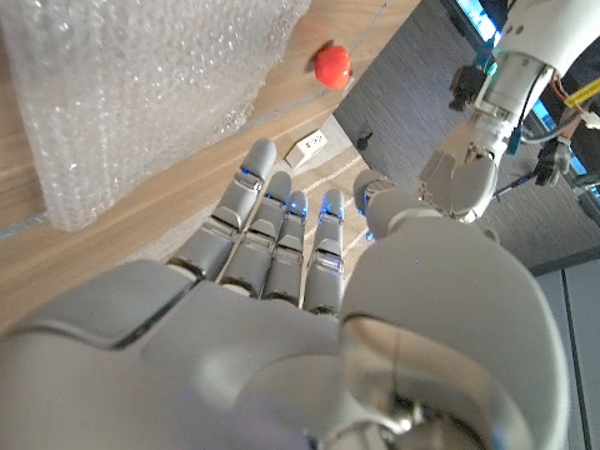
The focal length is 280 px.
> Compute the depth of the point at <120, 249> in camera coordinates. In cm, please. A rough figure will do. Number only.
44
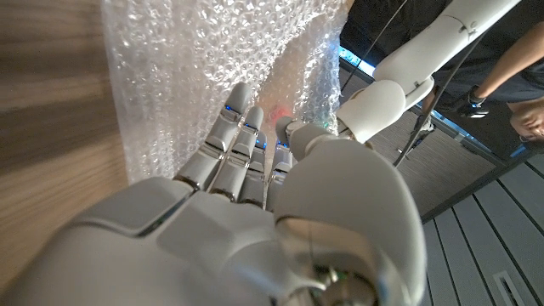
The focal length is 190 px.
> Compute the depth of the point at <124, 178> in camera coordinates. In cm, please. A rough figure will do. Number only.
23
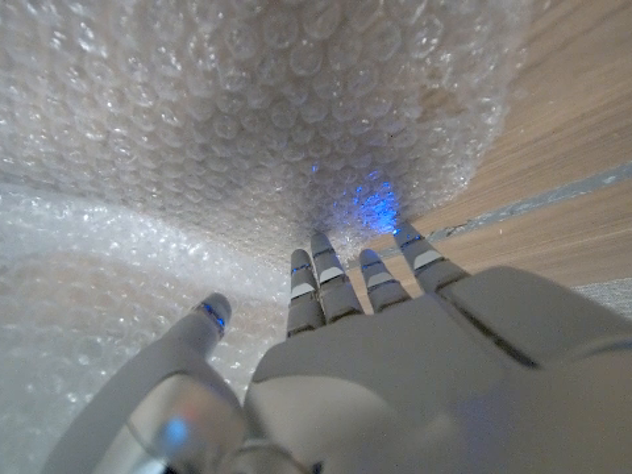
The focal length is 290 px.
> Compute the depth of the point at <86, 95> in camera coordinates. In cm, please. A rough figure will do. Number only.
9
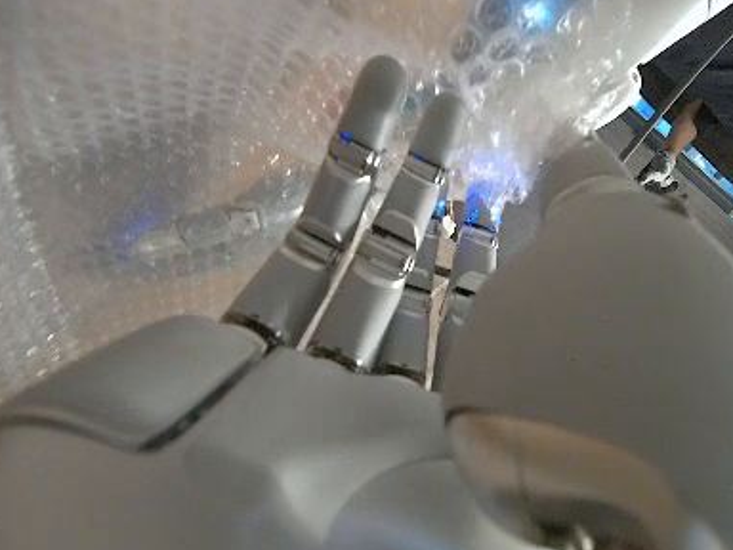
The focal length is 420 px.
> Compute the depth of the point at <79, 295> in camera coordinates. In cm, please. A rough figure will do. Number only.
36
